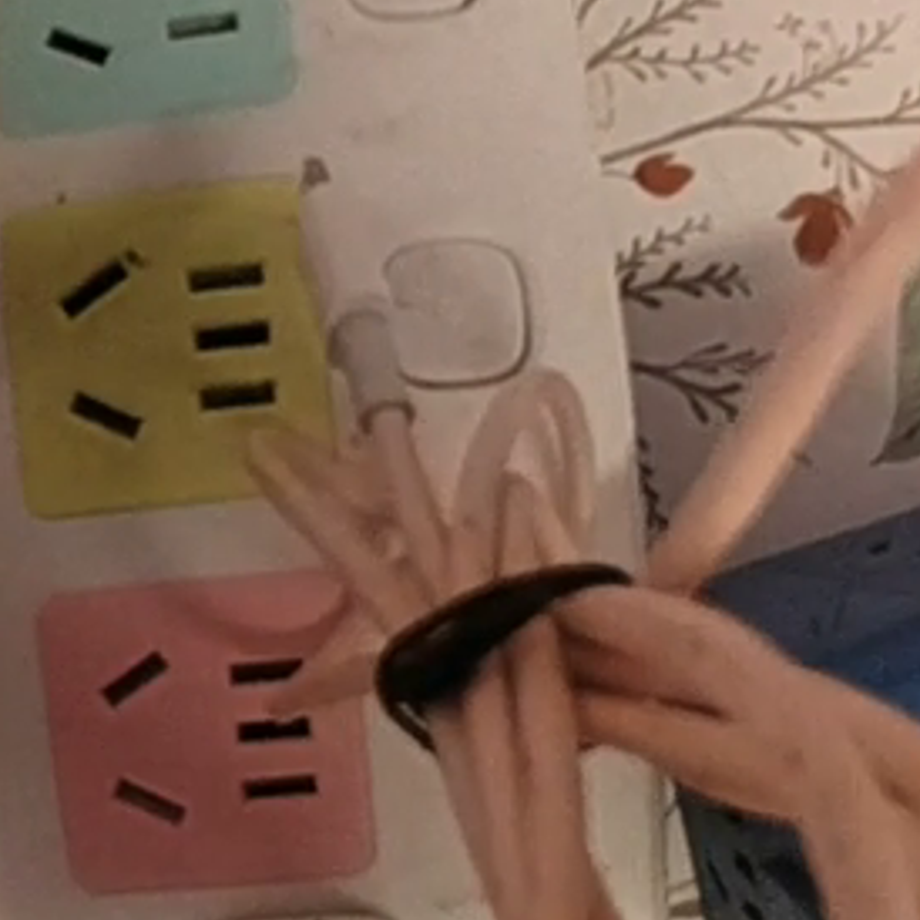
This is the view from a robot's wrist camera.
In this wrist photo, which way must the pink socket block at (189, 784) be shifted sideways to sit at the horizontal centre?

right

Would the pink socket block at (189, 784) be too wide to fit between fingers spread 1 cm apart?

Yep.

